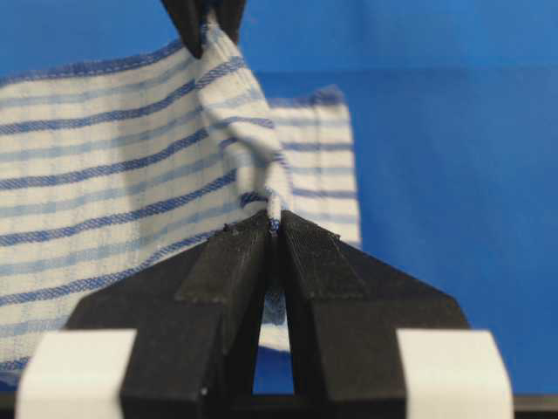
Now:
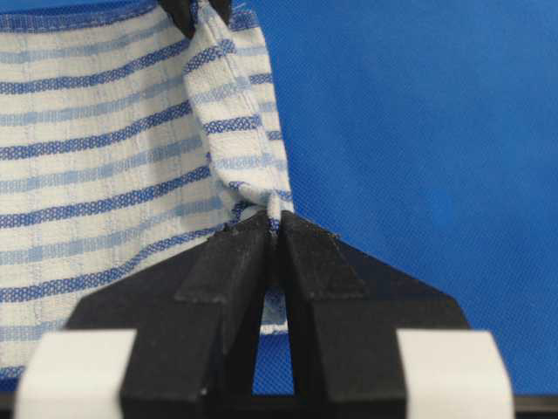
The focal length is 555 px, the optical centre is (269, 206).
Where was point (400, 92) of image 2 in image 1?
[459, 164]
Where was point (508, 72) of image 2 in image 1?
[551, 153]
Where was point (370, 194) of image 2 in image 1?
[431, 247]
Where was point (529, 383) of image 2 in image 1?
out of view
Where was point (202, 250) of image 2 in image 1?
on the gripper
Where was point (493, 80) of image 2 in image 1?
[537, 159]
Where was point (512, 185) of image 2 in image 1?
[549, 250]
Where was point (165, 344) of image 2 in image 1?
on the gripper
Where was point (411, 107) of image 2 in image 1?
[468, 177]
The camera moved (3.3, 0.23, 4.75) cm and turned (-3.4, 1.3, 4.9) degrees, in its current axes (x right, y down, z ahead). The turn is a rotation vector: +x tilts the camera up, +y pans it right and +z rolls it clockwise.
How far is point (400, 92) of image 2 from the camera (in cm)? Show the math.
In image 1: (459, 164)
Lens distortion: small
Without the rotation = (459, 164) rotated by (3.4, -1.3, -4.9) degrees = (441, 116)
Shift in x = 441 - 400 = 41 px
Pixels from centre = 441 - 269 = 172 px
Depth = (focal length × move right - pixels from centre × move ahead) / shift = (555 × 3.3 - 172 × 4.75) / 41 = (1831.5 - 817) / 41 = 1014.5 / 41 = 24.7 cm
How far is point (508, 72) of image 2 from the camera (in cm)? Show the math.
In image 1: (551, 153)
Lens distortion: small
Without the rotation = (551, 153) rotated by (3.4, -1.3, -4.9) degrees = (531, 97)
Shift in y = 97 - 72 = 25 px
Pixels from centre = 97 - 206 = -109 px
Depth = (focal length × move down - pixels from centre × move ahead) / shift = (555 × 0.23 - (-109) × 4.75) / 25 = (127.65 - (-517.75)) / 25 = 645.4 / 25 = 25.8 cm
